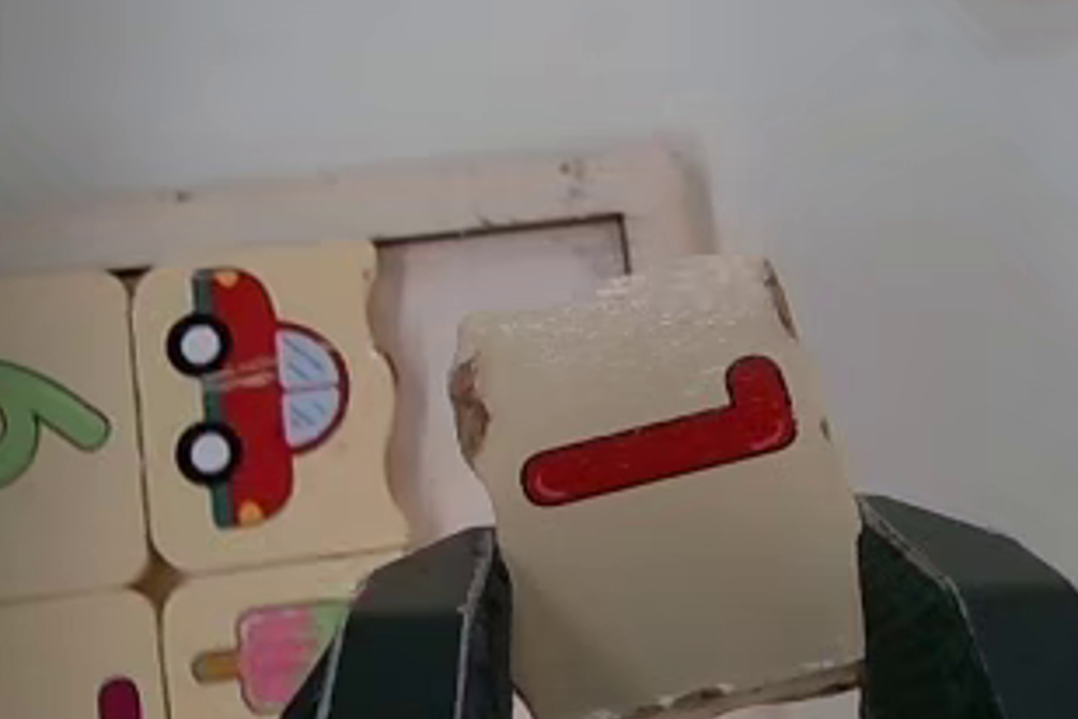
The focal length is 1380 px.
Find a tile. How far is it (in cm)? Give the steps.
Pixel: (647, 434)
Endpoints: (498, 536), (838, 456)
Apparent size = √((838 - 498)² + (536 - 456)²) = 349 px
Real size ≈ 2.5 cm
Distance = focal length · real size / apparent size = 1380 · 2.5 / 349 = 9.9 cm
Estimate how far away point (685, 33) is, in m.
0.167
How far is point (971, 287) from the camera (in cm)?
16.4
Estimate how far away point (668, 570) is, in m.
0.096
